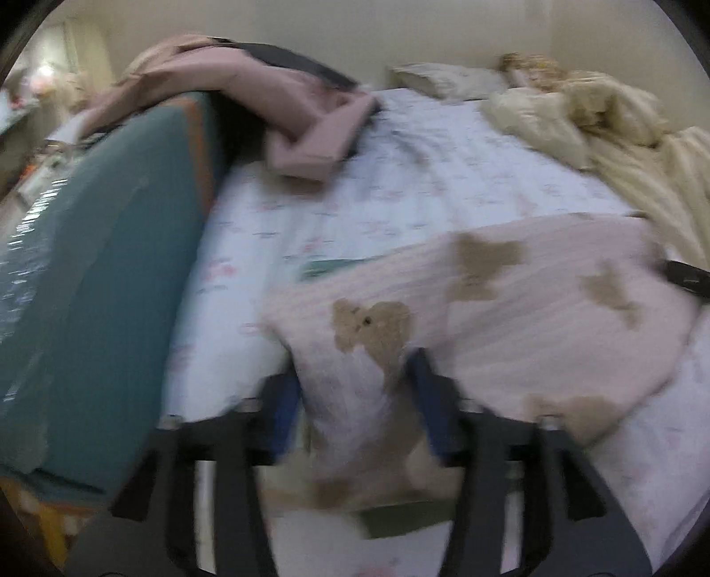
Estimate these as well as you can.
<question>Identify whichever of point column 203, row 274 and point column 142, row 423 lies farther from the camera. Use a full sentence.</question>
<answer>Looking at point column 203, row 274 and point column 142, row 423, the one further back is point column 203, row 274.</answer>
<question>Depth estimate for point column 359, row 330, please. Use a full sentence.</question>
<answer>The distance from the camera to point column 359, row 330 comes out to 13.0 centimeters.</answer>
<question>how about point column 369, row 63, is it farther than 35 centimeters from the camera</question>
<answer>Yes</answer>
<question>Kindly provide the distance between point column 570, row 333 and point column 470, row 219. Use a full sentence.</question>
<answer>The direct distance between point column 570, row 333 and point column 470, row 219 works out to 27.2 centimeters.</answer>
